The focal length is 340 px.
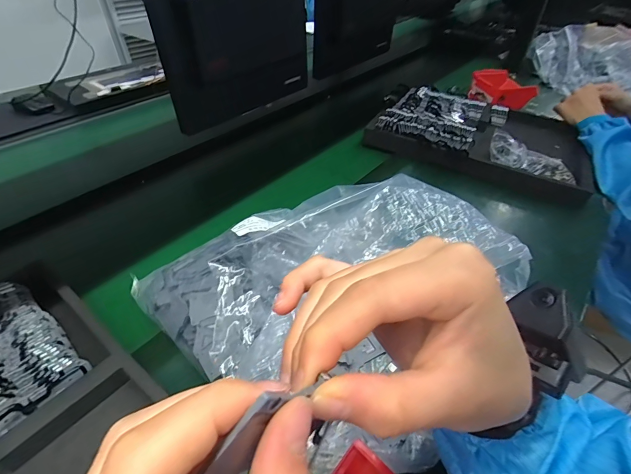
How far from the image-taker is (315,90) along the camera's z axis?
0.931m

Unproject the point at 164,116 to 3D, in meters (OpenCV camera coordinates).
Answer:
(-0.372, -0.297, 0.846)

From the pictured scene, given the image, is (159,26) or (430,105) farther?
(430,105)

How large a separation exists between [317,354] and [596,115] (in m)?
0.868

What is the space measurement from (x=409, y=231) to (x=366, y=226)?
35 millimetres

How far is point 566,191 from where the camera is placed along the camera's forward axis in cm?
60.9

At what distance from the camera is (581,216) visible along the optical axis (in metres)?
0.637

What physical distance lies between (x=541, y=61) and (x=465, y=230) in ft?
3.217

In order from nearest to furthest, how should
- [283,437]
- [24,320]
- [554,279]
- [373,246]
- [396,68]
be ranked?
[283,437] → [373,246] → [24,320] → [554,279] → [396,68]

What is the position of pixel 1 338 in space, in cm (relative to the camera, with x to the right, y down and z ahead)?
(-32.7, 10.6, 35.8)

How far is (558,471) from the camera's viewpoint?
0.737 ft

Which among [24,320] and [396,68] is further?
[396,68]

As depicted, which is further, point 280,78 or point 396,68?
point 396,68

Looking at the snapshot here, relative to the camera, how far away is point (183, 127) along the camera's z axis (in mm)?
658

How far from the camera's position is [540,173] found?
2.045 feet

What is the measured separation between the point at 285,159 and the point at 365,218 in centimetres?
78.0

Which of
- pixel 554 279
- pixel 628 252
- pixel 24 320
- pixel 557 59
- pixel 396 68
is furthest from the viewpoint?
pixel 396 68

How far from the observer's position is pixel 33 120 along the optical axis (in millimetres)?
786

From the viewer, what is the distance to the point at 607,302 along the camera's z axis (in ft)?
2.582

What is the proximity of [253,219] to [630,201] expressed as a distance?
2.067 ft

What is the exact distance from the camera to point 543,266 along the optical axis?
789 millimetres

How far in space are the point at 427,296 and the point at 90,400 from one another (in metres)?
0.346

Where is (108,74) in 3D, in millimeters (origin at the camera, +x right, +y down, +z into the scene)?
(-597, -467, 989)
